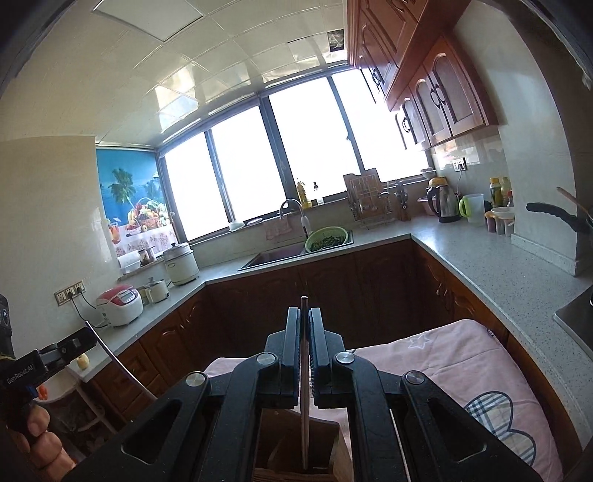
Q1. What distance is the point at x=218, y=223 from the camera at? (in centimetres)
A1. 226.1 centimetres.

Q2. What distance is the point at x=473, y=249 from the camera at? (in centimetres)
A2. 72.1 centimetres.

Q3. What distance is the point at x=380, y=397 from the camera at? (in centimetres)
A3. 6.0 centimetres.

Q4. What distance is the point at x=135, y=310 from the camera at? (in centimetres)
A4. 108.0 centimetres.

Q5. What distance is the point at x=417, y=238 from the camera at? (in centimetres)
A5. 108.5 centimetres.

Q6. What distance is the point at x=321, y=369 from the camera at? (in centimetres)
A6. 7.9 centimetres.

